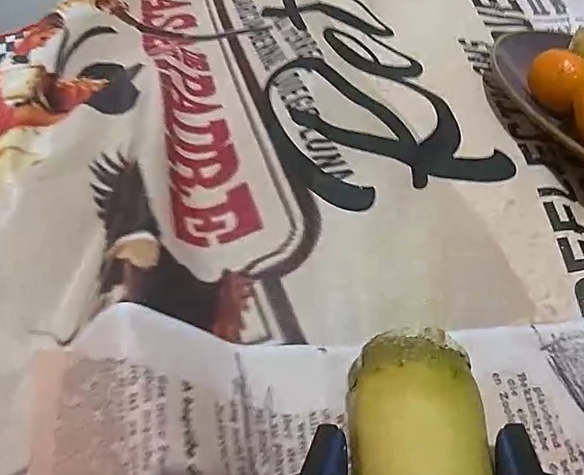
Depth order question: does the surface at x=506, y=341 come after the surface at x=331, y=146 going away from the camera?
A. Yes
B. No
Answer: B
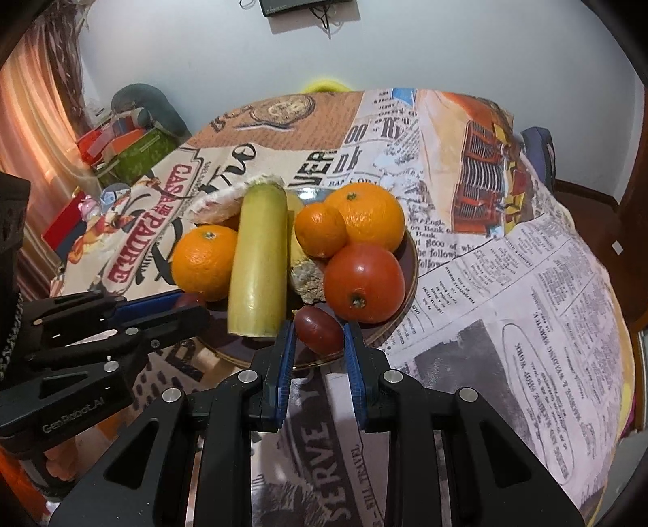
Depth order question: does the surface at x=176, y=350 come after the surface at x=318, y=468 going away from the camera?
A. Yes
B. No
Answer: A
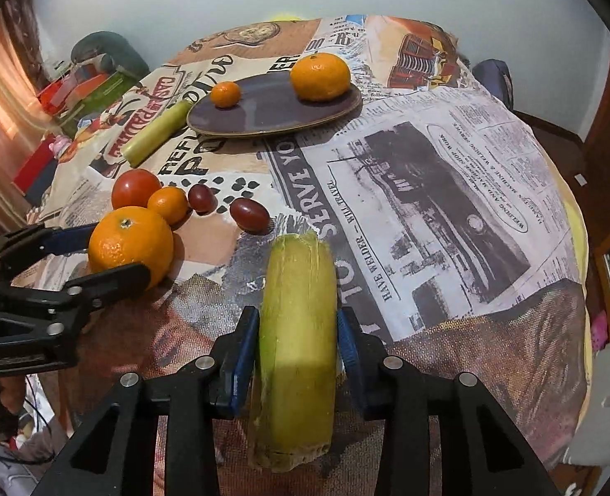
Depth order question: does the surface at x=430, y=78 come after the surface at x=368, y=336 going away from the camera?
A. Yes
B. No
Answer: A
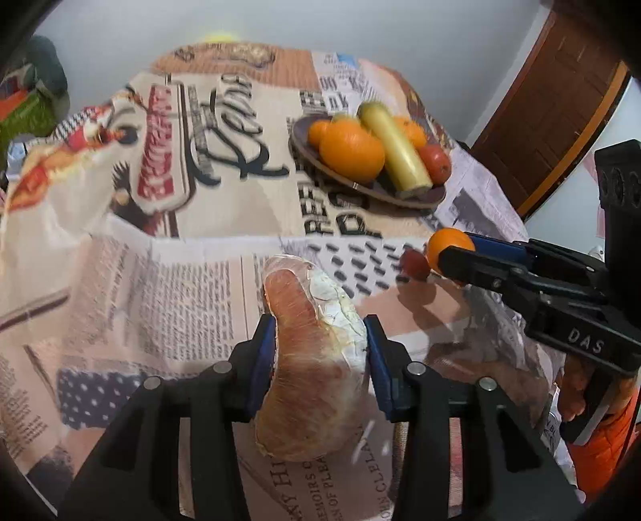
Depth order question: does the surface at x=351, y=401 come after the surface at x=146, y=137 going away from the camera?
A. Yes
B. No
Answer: B
